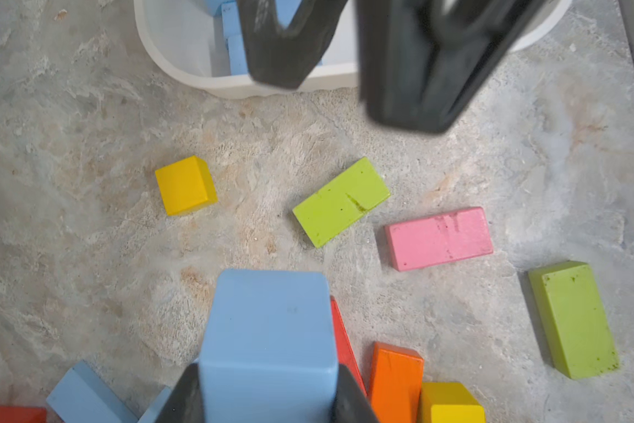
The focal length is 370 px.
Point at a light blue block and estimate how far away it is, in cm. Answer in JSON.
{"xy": [266, 354], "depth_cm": 8.0}
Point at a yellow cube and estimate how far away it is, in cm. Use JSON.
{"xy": [185, 182], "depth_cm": 23.8}
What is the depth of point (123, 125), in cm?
27.5
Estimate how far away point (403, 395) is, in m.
0.227
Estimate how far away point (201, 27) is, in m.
0.273
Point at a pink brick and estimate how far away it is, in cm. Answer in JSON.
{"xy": [449, 237], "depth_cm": 23.3}
